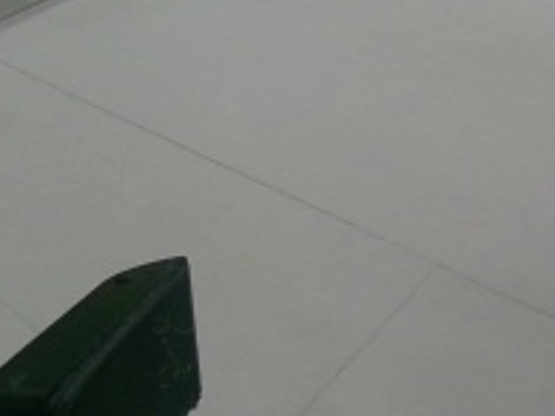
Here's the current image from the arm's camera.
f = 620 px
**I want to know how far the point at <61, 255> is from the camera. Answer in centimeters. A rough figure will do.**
about 24 centimeters

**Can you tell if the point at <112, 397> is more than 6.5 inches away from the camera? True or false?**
false

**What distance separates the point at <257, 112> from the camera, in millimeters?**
about 287 millimeters

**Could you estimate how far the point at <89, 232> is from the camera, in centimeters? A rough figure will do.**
about 25 centimeters

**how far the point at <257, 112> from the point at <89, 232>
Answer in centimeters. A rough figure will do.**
about 9 centimeters

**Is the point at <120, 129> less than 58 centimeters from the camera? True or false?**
true

